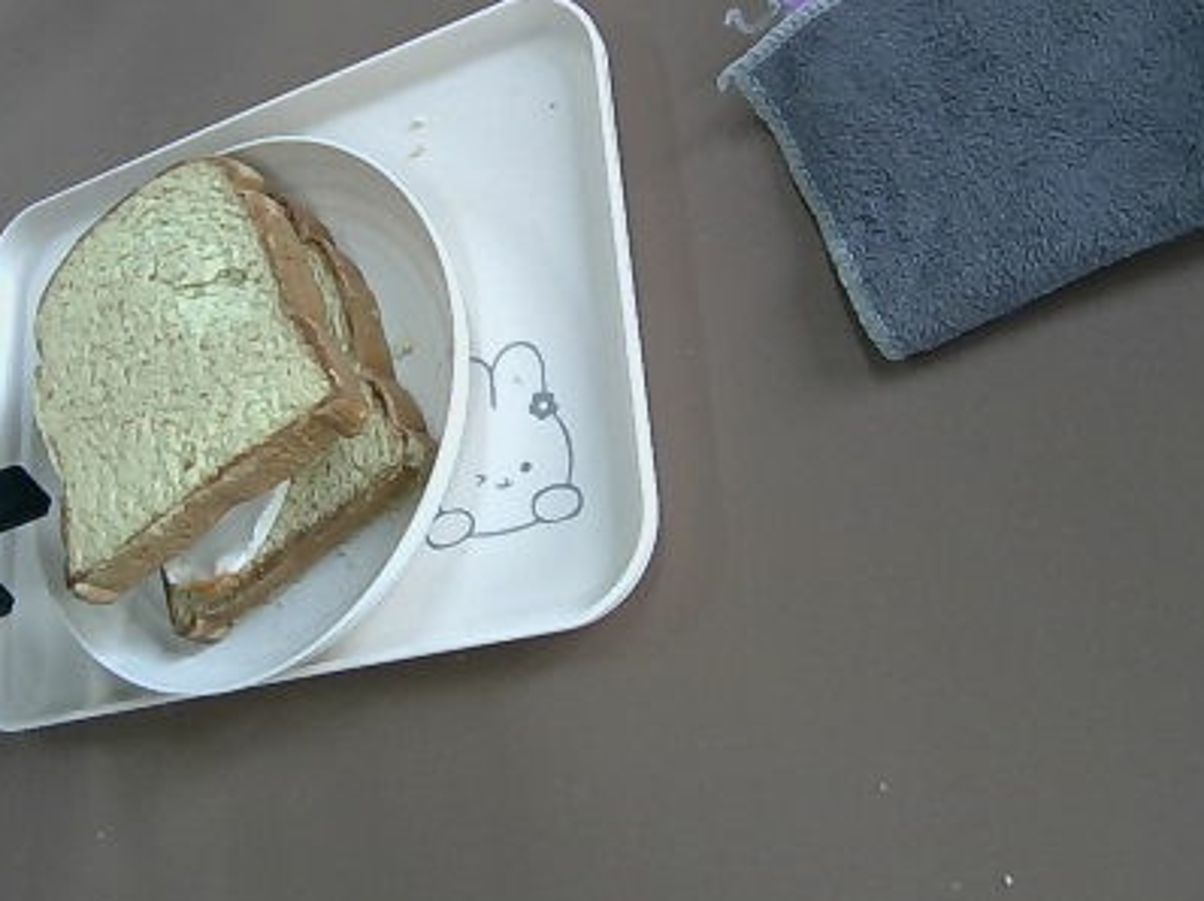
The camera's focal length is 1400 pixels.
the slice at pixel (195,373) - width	112 millimeters
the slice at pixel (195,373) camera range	463 millimeters
